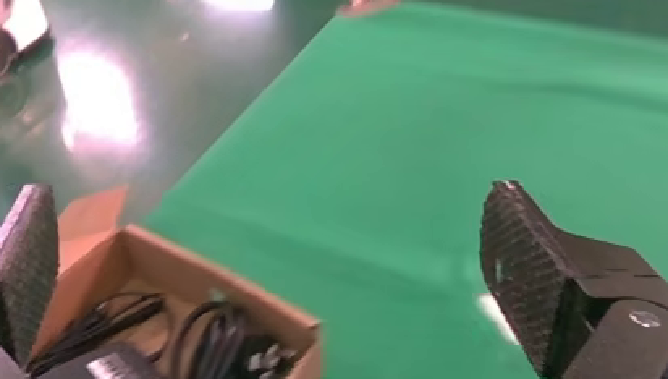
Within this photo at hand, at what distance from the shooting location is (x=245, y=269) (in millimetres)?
550

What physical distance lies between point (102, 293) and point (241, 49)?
1.874m

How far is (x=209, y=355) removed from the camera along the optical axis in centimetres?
46.6

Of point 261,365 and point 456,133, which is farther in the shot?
point 456,133

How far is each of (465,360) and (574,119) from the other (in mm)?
280

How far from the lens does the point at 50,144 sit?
197.6 centimetres

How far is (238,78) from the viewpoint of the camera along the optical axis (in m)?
2.184

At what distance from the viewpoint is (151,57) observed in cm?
230.4

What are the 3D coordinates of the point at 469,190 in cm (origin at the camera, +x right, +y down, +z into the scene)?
(10.9, 0.0, 60.3)

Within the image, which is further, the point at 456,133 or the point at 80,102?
the point at 80,102

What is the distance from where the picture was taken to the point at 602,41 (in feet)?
2.462

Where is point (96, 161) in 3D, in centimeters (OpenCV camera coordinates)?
(-67.5, -8.0, 192.3)

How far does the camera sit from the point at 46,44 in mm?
2396

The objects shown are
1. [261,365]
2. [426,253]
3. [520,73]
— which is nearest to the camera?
[261,365]

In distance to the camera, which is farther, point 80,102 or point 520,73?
point 80,102

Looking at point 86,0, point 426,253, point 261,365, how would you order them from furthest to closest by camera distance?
point 86,0, point 426,253, point 261,365

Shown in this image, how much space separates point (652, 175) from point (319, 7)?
199.3 cm

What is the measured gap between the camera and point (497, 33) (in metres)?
0.774

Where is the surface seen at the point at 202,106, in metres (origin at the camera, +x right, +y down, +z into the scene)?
(-0.399, -0.252, 2.090)

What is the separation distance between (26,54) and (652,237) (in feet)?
7.493

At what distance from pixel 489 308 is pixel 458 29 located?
1.216ft

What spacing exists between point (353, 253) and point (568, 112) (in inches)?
10.01

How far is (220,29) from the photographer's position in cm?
240.9
